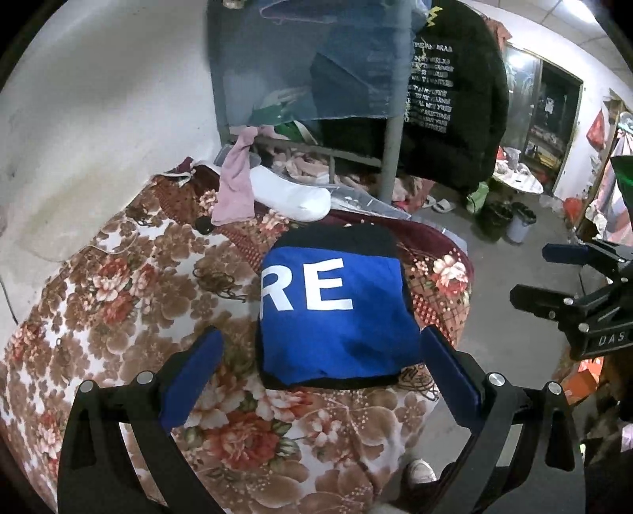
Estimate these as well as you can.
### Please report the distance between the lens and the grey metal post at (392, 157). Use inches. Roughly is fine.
I'd say 28in.

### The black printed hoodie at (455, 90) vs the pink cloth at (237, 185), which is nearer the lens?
Looks like the black printed hoodie.

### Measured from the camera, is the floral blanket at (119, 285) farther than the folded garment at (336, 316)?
yes

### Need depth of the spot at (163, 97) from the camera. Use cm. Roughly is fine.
Approximately 73cm.

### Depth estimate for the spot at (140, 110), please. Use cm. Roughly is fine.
The spot at (140, 110) sits about 66cm away.

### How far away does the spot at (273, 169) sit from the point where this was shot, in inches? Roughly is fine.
Roughly 39in from the viewpoint.

